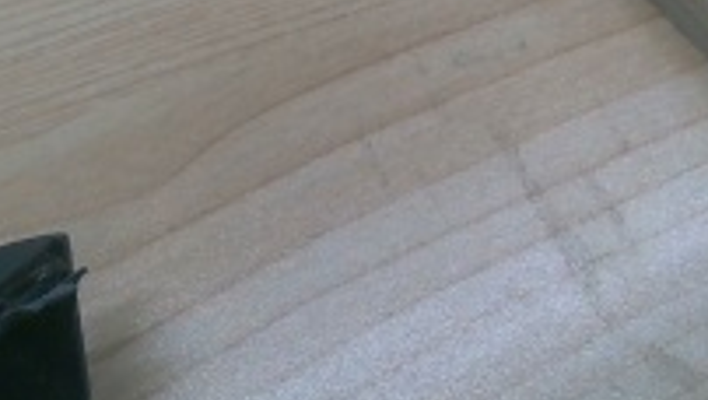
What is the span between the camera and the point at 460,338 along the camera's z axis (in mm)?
99

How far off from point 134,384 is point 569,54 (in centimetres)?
8.1

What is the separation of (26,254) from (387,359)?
0.04m

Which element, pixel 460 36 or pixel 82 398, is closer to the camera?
pixel 82 398

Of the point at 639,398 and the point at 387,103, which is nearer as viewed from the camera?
the point at 639,398

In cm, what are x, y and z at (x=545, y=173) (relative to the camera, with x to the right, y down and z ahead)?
(2.8, -0.4, 11.0)

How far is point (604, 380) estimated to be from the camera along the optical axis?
9.6 centimetres

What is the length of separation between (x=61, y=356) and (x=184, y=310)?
0.91 inches

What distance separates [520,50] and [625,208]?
31 mm

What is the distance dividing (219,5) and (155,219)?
0.129 feet

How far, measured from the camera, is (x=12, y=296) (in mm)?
75

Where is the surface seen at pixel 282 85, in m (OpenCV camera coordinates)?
(-0.011, -0.018, 0.118)

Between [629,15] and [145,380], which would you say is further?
[629,15]

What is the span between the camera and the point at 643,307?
0.329ft

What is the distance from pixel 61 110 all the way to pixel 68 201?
1.6cm

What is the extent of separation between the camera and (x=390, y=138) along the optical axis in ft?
0.37

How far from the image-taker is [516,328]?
0.327 ft

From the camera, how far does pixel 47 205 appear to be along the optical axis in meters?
0.11

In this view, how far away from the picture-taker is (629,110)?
11.4cm

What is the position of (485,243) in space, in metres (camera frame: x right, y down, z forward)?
(0.018, 0.006, 0.105)

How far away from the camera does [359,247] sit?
106 mm
